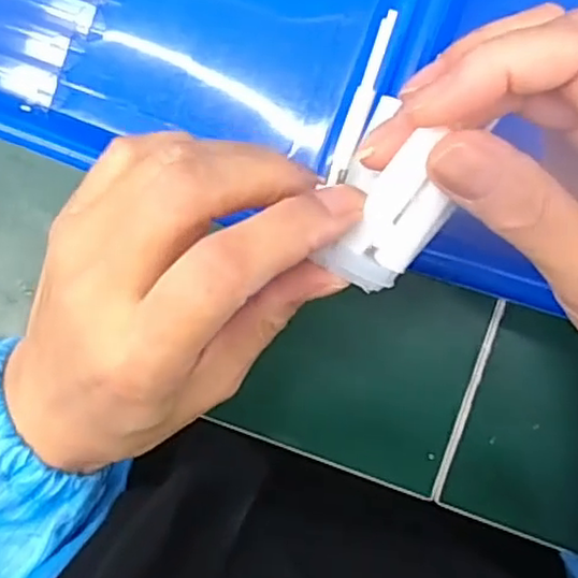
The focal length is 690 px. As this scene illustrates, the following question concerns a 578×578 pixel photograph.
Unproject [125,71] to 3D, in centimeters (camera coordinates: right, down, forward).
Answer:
(-8.1, -10.8, 32.9)

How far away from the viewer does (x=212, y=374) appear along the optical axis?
222mm

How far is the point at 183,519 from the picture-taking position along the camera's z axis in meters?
0.22

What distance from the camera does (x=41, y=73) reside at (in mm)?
329

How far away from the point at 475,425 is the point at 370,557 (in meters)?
0.10

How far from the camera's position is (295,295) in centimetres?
21.0

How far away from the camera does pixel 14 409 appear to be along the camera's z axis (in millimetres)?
242

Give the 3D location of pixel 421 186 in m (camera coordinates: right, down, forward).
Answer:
(0.037, -0.030, 0.195)

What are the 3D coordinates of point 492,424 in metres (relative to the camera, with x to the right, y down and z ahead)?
(0.095, 0.062, 0.333)

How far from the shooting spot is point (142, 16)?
324 millimetres

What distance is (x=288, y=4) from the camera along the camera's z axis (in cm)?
31.9

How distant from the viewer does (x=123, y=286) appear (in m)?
0.19

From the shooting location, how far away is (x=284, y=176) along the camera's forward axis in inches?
7.77
